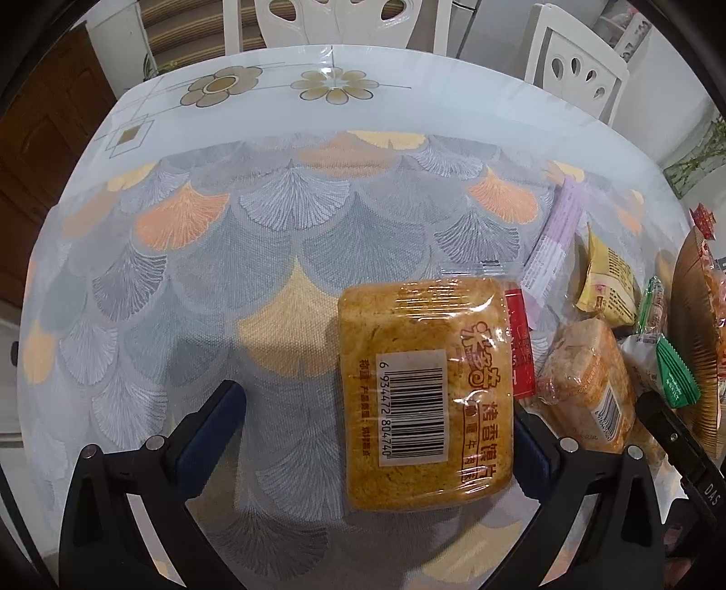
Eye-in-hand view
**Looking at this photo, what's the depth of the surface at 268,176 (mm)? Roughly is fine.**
140

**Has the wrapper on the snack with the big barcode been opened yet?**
No, it still looks sealed.

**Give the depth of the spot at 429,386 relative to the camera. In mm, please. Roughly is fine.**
75

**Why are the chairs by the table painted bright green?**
They aren't green; they're white.

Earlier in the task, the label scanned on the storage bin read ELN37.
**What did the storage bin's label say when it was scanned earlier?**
The storage bin's label read ELN37.

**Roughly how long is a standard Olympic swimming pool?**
50 metres

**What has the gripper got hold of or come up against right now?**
A wrapped golden-brown snack with a barcode

